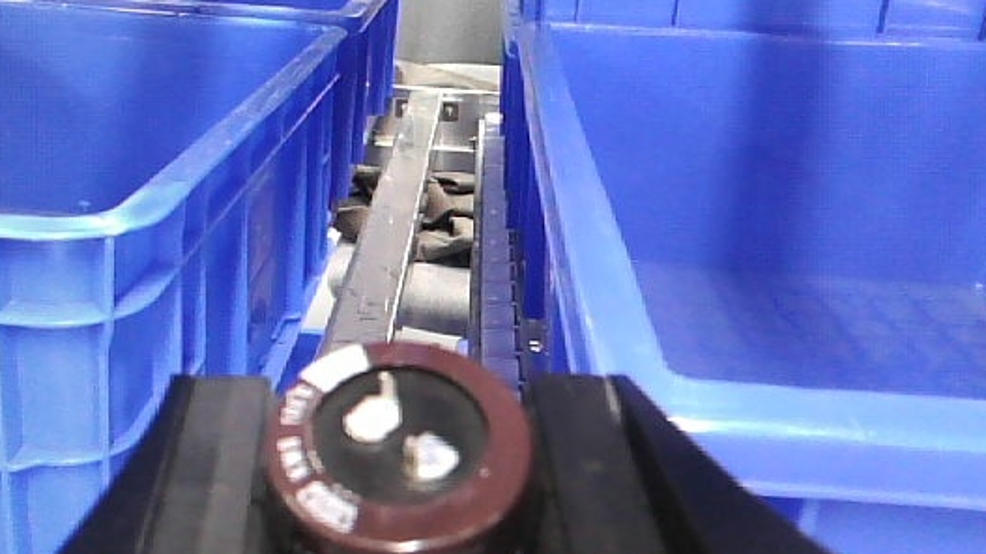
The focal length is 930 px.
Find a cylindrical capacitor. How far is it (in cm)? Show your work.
Position in the image: (395, 444)
Edges: (275, 506), (519, 506)
Span in the image = 519 - 275 = 244 px
Actual span ≈ 2.3 cm
Depth = focal length · actual span / span in the image = 930 · 2.3 / 244 = 8.8 cm
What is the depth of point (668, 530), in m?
0.08
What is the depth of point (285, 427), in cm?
9.7
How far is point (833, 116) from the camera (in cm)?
58.9
